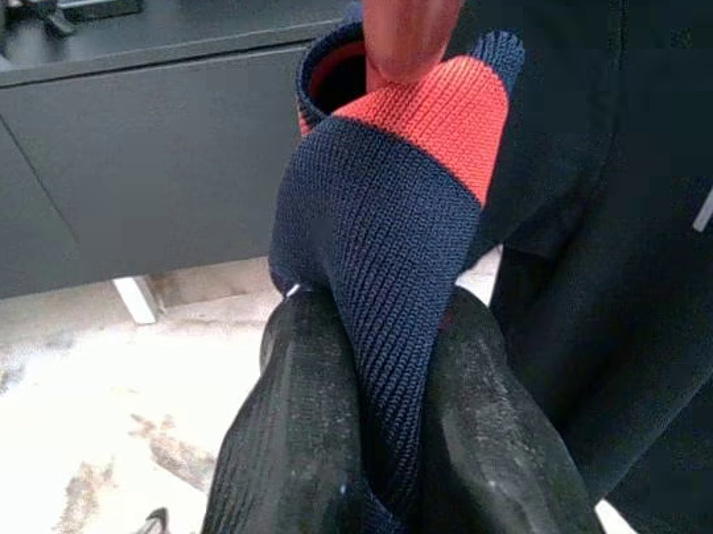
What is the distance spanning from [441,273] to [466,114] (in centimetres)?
2.1

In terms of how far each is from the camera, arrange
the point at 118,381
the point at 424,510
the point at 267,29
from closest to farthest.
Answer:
the point at 424,510 < the point at 267,29 < the point at 118,381

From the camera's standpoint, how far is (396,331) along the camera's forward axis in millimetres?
66

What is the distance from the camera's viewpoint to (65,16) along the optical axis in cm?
63.7

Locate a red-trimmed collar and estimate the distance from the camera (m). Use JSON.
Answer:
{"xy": [439, 118], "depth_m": 0.067}

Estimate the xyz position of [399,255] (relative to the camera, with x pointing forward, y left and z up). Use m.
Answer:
(0.066, -0.005, 0.001)

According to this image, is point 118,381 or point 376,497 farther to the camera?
point 118,381

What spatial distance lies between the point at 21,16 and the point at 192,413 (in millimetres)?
629

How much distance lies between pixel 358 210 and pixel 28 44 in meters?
0.706

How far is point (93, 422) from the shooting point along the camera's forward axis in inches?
34.78

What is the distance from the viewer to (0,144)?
0.616 meters

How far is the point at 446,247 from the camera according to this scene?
0.069m

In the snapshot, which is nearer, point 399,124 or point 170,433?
point 399,124

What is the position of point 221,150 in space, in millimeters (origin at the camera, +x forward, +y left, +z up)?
(675, 174, 149)

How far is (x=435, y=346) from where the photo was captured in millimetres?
69

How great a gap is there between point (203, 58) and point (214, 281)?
572 millimetres

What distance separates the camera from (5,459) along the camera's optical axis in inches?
33.25

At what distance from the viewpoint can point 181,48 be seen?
1.897 feet
